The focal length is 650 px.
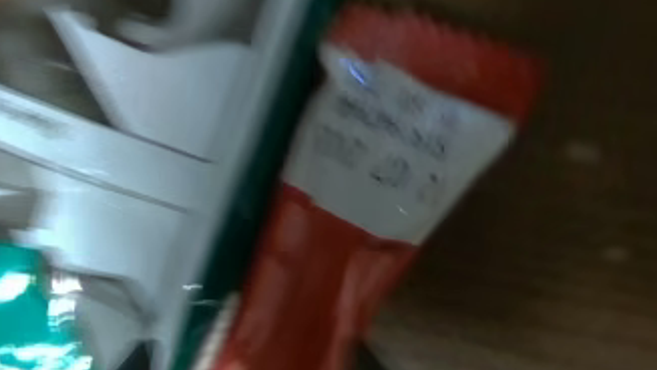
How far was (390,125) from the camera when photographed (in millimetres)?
105

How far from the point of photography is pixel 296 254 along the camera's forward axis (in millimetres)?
108

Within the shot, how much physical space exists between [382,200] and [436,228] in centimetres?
1.7

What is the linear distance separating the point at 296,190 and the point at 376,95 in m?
0.020

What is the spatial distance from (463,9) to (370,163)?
0.033 m

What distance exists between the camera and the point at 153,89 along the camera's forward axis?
4.09 inches

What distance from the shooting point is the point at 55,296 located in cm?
10.7

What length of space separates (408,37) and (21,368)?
0.086 meters

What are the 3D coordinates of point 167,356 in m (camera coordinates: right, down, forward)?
(-0.028, 0.030, 0.112)

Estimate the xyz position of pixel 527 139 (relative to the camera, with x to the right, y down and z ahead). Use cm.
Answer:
(3.3, -0.8, 11.5)

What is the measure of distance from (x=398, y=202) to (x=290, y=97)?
0.082ft

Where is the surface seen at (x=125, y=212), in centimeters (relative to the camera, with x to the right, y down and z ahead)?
(-3.4, 0.5, 10.6)

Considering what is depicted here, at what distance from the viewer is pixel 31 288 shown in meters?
0.107

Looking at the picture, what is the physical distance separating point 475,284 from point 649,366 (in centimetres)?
3.1

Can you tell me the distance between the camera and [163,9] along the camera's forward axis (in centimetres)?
10.3

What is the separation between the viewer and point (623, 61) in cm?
11.3

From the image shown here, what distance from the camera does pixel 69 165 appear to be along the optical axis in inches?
4.11

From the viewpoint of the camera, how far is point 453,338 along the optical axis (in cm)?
12.0
